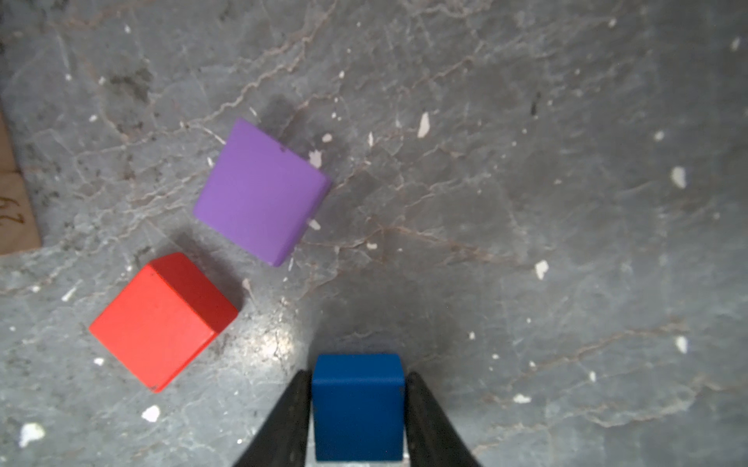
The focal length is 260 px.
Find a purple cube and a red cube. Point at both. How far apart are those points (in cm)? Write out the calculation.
Purple cube: pixel (263, 192), depth ≈ 7.4 cm
Red cube: pixel (170, 312), depth ≈ 8.0 cm
Gap across the image ≈ 4.5 cm
Depth gap = 8.0 - 7.4 = 0.6 cm
Total distance = √(gap across the image² + depth gap²) = √(4.5² + 0.6²) = 4.5 cm
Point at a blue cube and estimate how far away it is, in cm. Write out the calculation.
Position in the image: (357, 383)
Edges: (313, 407), (404, 407)
Apparent span = 404 - 313 = 91 px
True span ≈ 2.9 cm
Distance from the camera = focal length × true span / apparent span = 260 × 2.9 / 91 = 8.3 cm
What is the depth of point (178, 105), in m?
0.09
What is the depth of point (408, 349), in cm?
9.7
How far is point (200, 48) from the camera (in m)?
0.08
